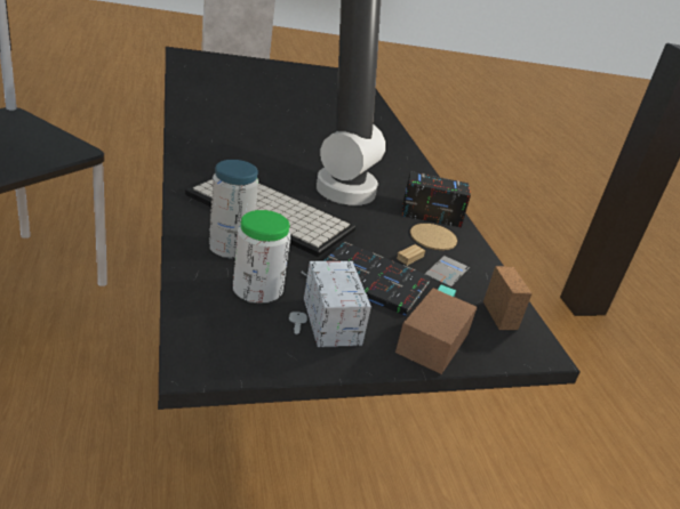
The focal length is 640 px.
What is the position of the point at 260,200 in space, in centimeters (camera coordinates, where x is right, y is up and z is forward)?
(-15.2, 10.4, 125.2)

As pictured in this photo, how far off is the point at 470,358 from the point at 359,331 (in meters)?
0.179

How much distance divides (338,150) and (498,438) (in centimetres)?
102.9

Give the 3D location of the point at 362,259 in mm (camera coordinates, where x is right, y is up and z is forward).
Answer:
(41, -9, 1133)

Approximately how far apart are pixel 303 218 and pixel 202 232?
0.184 metres

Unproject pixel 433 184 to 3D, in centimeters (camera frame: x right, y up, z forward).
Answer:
(19.2, 14.4, 130.0)

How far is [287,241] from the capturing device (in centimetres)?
96.5

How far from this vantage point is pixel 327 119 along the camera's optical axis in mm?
1721

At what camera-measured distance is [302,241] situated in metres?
1.153

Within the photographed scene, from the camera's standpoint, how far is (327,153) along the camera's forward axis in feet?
4.251

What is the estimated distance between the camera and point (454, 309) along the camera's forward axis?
3.184 feet

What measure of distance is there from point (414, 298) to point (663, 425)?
1.377 meters

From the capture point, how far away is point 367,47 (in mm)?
1194

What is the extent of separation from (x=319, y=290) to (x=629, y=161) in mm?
1618

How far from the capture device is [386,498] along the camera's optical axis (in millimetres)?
1601

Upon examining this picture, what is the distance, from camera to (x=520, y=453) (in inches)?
70.28

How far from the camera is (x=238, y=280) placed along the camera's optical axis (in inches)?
39.05

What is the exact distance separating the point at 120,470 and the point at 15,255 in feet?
3.227
